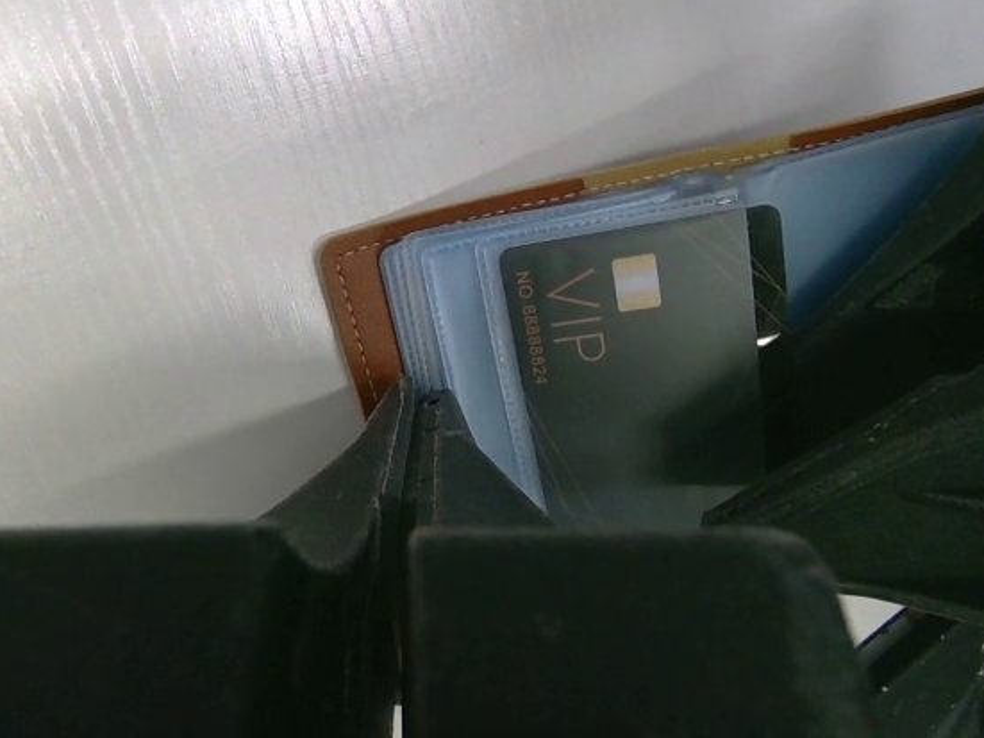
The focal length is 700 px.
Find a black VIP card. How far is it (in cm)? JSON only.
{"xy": [642, 322], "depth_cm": 13.9}
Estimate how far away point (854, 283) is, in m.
0.136
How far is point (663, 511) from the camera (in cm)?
14.9
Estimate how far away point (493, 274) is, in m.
0.140
